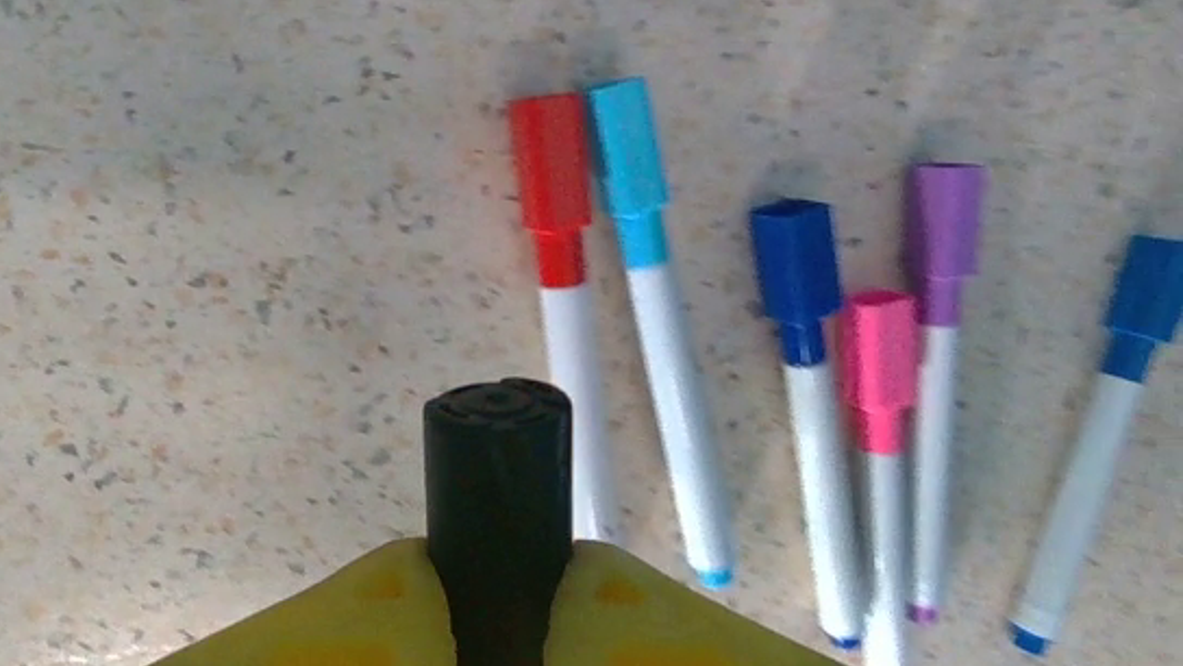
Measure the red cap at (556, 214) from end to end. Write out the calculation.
True size ~ 3.4 cm
Opposite edges: (545, 95), (564, 286)
Size in pixels = sqrt((564 - 545)**2 + (286 - 95)**2) = 192 px
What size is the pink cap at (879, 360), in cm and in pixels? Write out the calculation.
True size ~ 3.6 cm
Opposite edges: (879, 290), (879, 453)
Size in pixels = 453 - 290 = 163 px
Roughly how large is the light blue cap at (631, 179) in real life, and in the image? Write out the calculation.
True size ~ 3.5 cm
Opposite edges: (612, 84), (650, 267)
Size in pixels = sqrt((650 - 612)**2 + (267 - 84)**2) = 187 px
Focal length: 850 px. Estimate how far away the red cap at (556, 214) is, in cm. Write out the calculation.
Distance = focal length * true size / size in pixels = 850 * 3.4 / 192 = 15.1 cm
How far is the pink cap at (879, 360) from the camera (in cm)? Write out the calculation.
Distance = focal length * true size / size in pixels = 850 * 3.6 / 163 = 18.8 cm
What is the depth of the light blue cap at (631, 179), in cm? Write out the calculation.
Distance = focal length * true size / size in pixels = 850 * 3.5 / 187 = 15.9 cm
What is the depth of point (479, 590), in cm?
8.1
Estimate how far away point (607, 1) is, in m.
0.159
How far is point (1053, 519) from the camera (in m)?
0.209
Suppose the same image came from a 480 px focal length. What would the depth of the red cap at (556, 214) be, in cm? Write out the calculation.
Distance = focal length * true size / size in pixels = 480 * 3.4 / 192 = 8.5 cm
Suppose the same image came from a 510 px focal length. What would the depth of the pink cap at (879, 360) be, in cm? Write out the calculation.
Distance = focal length * true size / size in pixels = 510 * 3.6 / 163 = 11.3 cm
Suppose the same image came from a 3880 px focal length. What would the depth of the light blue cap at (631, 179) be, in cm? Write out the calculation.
Distance = focal length * true size / size in pixels = 3880 * 3.5 / 187 = 72.6 cm
